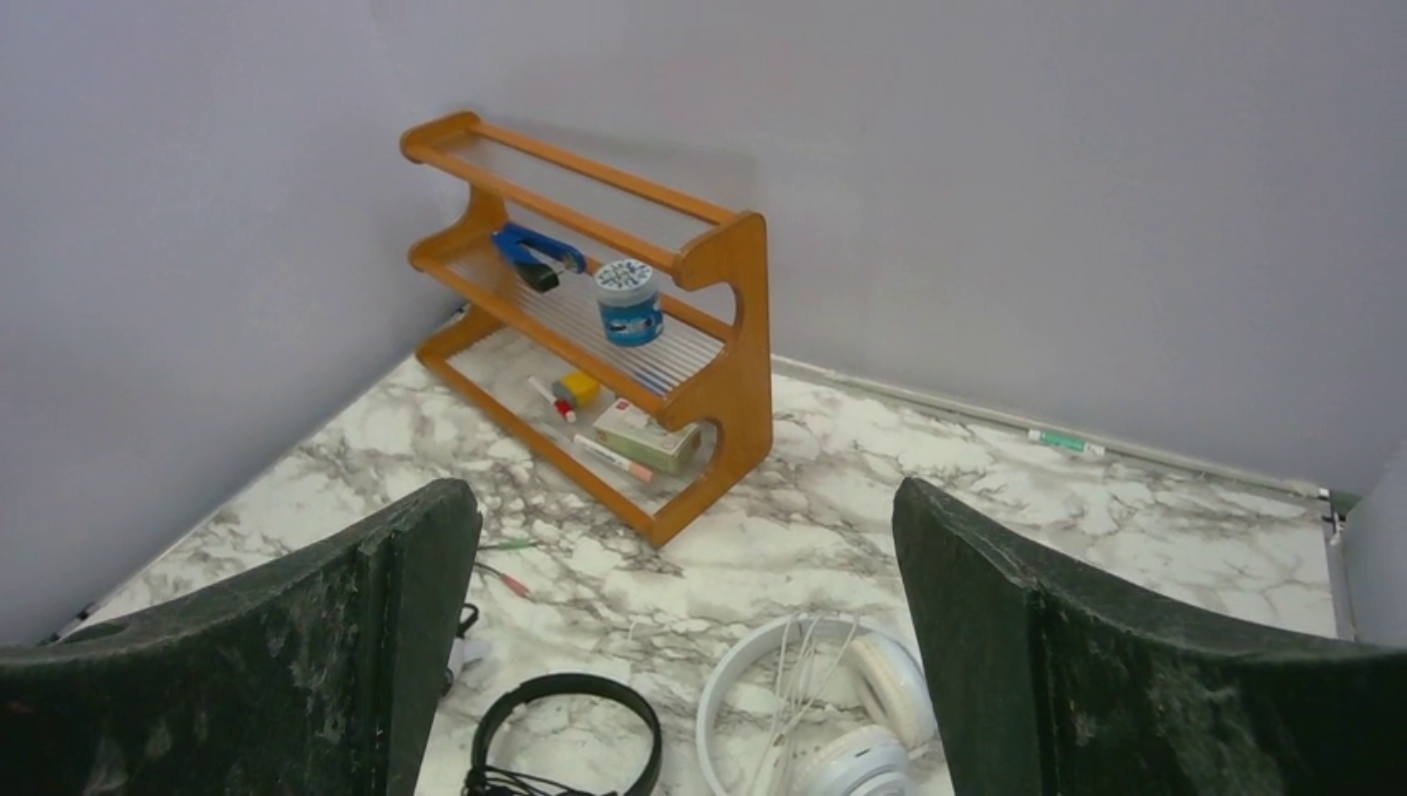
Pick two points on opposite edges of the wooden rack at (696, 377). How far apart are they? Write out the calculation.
True size ≈ 33.5 cm
Opposite edges: (531, 448), (627, 175)
Apparent size = √((627 − 531)² + (448 − 175)²) = 289 px
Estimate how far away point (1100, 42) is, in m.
0.586
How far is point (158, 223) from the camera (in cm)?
75.7
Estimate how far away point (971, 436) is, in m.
0.833
